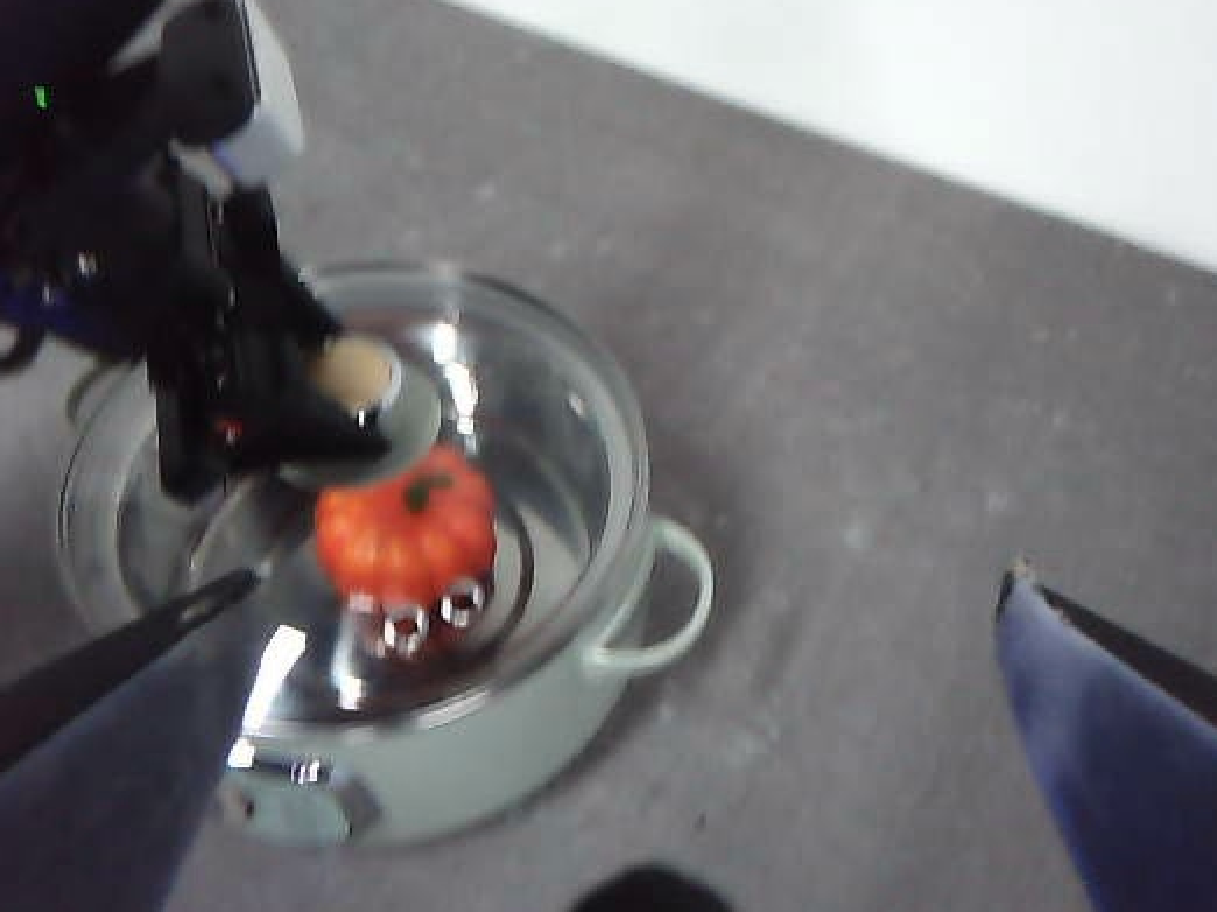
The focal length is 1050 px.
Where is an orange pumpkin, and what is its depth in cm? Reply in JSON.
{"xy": [399, 537], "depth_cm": 45.0}
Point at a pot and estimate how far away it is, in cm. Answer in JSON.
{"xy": [369, 742], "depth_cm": 37.2}
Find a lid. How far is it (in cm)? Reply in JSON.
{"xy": [420, 586], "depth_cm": 45.4}
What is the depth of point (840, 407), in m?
0.65
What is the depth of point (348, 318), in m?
0.51
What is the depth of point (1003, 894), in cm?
47.8
